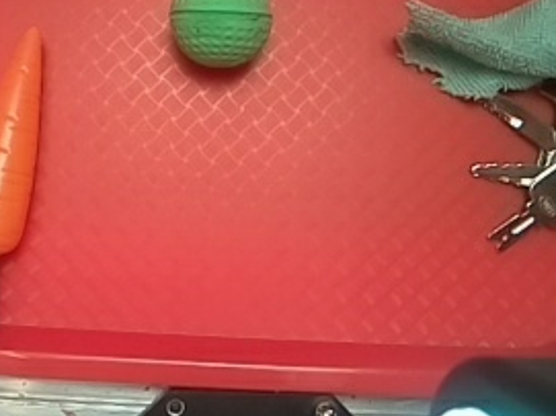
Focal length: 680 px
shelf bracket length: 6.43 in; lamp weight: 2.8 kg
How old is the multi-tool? Can't tell from the photo.
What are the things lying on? A red, textured tray.
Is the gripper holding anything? No, it doesn't appear to be holding anything.
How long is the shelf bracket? The shelf bracket is 6.43 in long.
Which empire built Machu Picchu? The Inca Empire.
What is the distance between the camera and the red tray near x=138, y=345? I need it in mm. Digits only. 281
